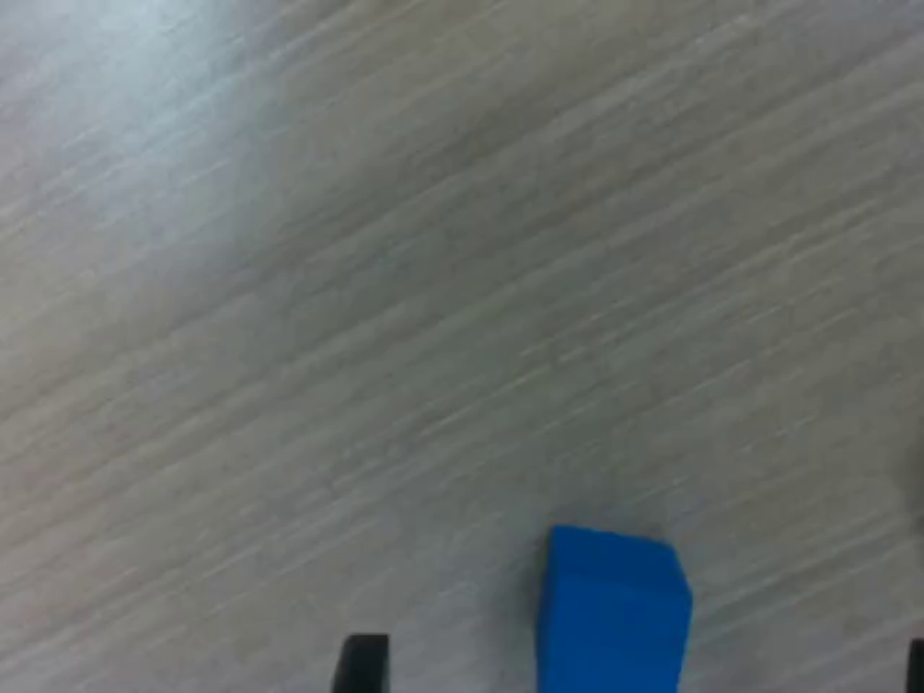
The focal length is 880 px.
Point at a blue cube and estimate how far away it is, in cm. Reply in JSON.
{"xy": [617, 599], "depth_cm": 16.2}
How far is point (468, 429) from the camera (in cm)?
18.3
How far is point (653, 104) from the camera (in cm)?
16.9
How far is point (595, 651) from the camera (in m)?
0.163
